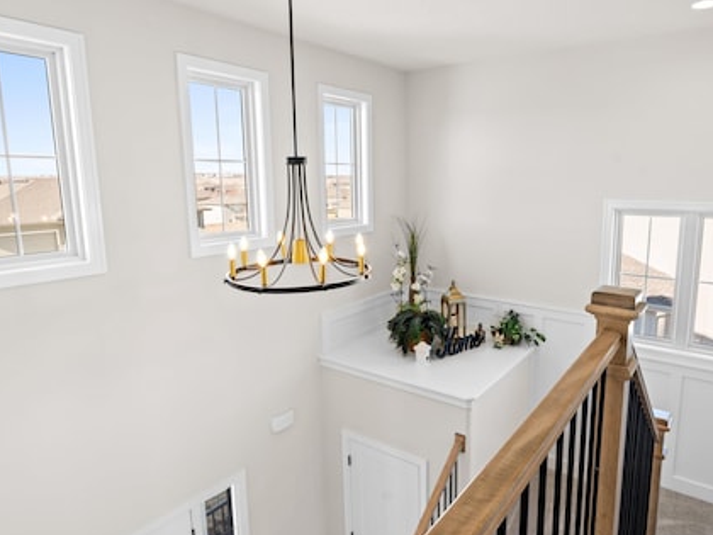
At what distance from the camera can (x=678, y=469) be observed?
3.63m

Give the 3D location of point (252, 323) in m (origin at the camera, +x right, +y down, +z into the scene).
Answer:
(-0.74, 0.41, 3.75)

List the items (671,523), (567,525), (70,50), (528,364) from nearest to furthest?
(567,525) → (70,50) → (671,523) → (528,364)

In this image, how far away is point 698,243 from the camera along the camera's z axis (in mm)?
3378

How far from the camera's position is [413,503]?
3.91 m

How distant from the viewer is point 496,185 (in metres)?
4.29

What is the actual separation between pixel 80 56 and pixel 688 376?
4.52 meters

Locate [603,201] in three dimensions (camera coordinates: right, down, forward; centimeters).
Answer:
(200, -53, 368)

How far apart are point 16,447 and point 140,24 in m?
2.38

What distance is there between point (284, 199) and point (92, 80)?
4.60 feet

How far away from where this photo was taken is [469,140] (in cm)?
440

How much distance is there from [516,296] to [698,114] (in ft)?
6.65

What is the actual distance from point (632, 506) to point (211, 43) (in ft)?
11.4

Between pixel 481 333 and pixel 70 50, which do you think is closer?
pixel 70 50

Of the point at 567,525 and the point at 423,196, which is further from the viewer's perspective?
the point at 423,196

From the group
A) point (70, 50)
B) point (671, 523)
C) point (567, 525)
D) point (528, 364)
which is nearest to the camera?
point (567, 525)

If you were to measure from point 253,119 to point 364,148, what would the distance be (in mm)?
1199

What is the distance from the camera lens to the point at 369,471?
164 inches

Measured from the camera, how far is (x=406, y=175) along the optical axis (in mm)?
4909

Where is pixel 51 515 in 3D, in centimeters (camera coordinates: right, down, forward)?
(-163, 135, 294)

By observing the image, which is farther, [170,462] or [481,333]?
[481,333]

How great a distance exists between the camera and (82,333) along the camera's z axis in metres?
2.94

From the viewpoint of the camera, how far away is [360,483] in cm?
424
